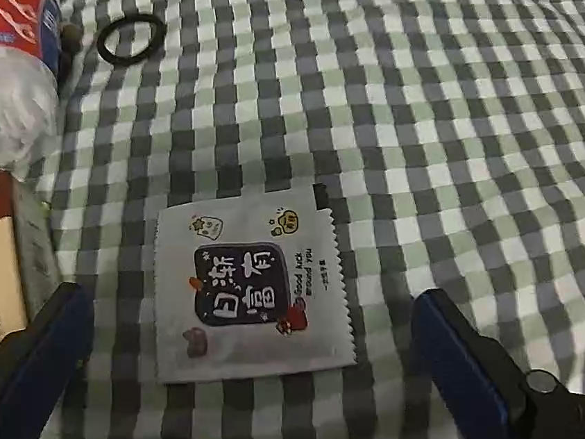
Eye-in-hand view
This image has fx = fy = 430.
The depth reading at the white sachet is 142 mm.
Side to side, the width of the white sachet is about 64 mm.
